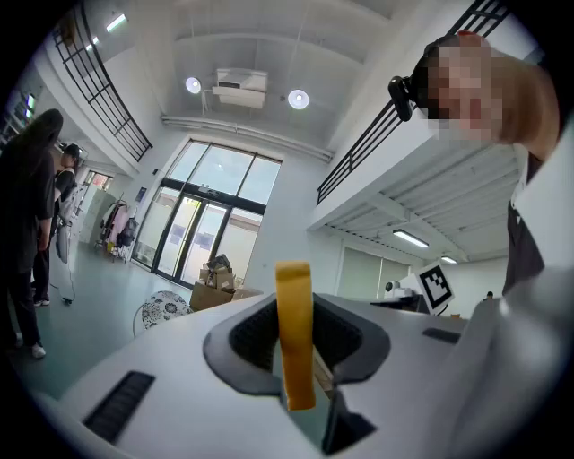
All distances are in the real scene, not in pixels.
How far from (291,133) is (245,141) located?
4.963 ft

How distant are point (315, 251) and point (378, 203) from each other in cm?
202.9

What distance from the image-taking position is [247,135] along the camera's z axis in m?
3.666

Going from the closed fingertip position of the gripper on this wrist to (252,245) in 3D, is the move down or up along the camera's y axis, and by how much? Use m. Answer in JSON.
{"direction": "down", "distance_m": 0.377}

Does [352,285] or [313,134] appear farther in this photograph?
[313,134]

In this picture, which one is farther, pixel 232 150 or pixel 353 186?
pixel 232 150

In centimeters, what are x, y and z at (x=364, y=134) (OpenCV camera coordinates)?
(128.7, -160.0, 186.5)

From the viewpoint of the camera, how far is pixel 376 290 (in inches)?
142.58

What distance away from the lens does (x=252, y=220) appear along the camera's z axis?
3569 millimetres

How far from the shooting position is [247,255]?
330.2 centimetres

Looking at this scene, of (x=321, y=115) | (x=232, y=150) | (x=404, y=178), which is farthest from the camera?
(x=232, y=150)

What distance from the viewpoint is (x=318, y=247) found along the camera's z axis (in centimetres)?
344.7

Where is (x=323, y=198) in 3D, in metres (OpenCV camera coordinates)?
(0.868, -0.760, 3.329)

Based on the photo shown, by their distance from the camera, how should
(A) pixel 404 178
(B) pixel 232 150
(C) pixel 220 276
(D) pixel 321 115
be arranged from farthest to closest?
(B) pixel 232 150 > (D) pixel 321 115 > (C) pixel 220 276 > (A) pixel 404 178

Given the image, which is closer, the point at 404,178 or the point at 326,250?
the point at 404,178

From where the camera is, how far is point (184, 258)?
2926 millimetres

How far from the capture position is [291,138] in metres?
3.554

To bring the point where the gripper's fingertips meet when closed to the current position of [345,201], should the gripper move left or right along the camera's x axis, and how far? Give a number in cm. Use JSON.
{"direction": "right", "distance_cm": 81.5}

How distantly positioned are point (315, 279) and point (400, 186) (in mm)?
2677

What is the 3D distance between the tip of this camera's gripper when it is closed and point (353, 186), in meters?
1.958

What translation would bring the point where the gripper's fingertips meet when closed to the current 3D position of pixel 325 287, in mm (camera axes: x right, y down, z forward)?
(913, 1450, 3129)

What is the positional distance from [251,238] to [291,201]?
145.4 centimetres

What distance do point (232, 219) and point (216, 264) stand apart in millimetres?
1354

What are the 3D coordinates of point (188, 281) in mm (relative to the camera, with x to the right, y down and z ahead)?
(-2543, 1361, 2857)

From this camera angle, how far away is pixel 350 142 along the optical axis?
9.010ft

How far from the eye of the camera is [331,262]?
3423mm

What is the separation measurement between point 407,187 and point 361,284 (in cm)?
308.4
